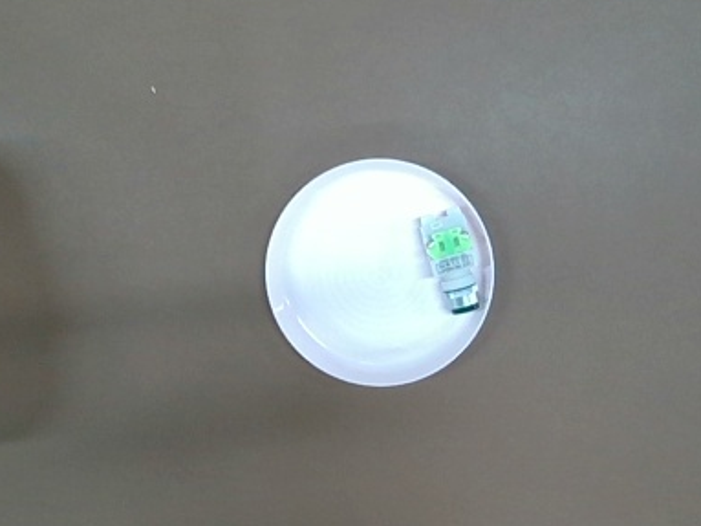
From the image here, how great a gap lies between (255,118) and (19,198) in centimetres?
21.0

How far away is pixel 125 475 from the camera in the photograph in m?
0.62

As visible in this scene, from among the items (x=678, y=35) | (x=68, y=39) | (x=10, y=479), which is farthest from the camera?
(x=10, y=479)

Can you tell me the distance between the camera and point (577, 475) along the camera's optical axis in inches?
23.21

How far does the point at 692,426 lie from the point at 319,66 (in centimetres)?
43.1

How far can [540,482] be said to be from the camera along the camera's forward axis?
1.945 feet

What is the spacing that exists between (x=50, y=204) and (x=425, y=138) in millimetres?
315

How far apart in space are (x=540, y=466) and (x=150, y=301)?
0.36m

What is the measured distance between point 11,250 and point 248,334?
0.21 m

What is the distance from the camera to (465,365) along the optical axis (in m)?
0.59

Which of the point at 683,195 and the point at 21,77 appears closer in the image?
the point at 683,195

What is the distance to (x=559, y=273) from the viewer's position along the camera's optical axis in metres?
0.57

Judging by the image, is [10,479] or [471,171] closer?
[471,171]

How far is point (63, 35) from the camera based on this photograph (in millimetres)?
591

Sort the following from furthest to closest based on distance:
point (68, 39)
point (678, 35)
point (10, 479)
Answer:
point (10, 479), point (68, 39), point (678, 35)

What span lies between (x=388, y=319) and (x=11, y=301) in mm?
321

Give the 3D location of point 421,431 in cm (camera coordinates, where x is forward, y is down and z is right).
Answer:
(59.7, 14.4, 6.1)

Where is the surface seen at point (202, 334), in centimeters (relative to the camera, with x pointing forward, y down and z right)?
(60.6, 6.1, -12.4)

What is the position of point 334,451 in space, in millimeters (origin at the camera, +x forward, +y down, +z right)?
(606, 163, -14)

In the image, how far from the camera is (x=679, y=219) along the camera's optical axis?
0.56 metres

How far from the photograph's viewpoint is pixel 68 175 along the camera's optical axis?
1.974ft

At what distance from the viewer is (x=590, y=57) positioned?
0.56 meters

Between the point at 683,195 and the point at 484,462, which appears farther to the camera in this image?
the point at 484,462
